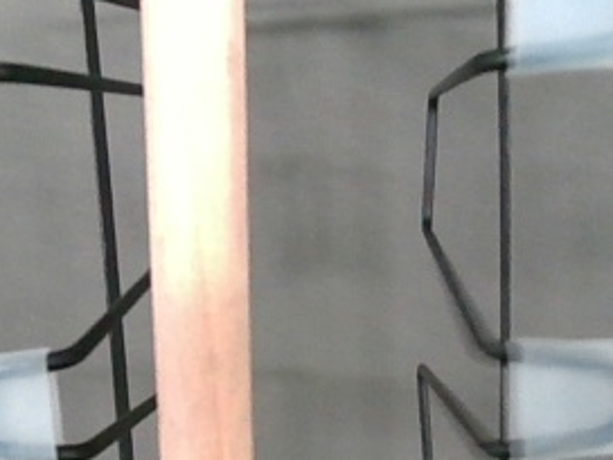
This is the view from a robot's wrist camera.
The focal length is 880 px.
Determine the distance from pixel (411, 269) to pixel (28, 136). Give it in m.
Pixel (411, 269) and pixel (28, 136) are 0.169 m apart.

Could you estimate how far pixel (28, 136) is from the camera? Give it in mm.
In this image, the depth of pixel (28, 136) is roughly 369 mm.

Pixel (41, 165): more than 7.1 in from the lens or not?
yes

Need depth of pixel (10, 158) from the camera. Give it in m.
Seen from the camera, pixel (10, 158) lies at a depth of 0.370 m.

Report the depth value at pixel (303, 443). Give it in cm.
The distance between the lens and pixel (303, 443) is 37.4 cm.

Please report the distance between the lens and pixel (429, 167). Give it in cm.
The depth of pixel (429, 167) is 36.3 cm.

